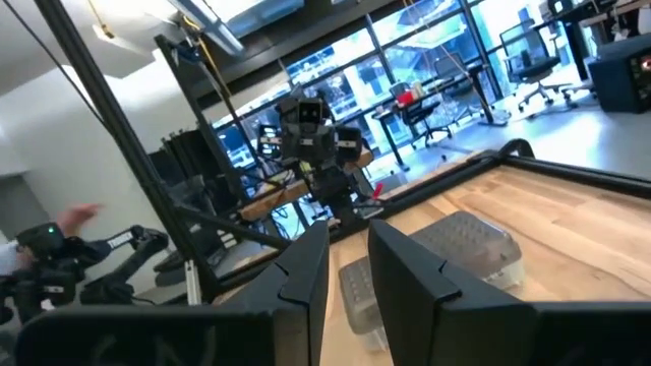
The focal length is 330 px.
Who's closer to the camera, the surface at (489, 105) or the box near (464, 243)?
box near (464, 243)

For this image, determine the depth of the surface at (18, 136). (Unit: metres)
3.35

How far does the camera sit from the surface at (133, 80) in metres?
3.59

